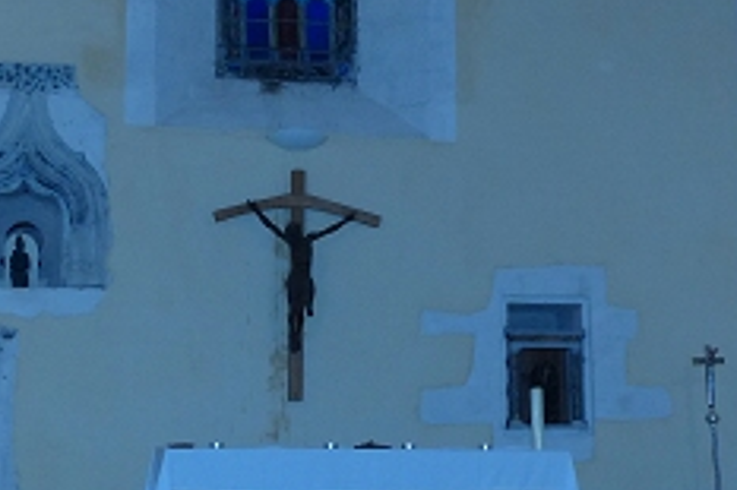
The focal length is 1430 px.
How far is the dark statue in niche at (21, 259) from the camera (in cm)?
800.8
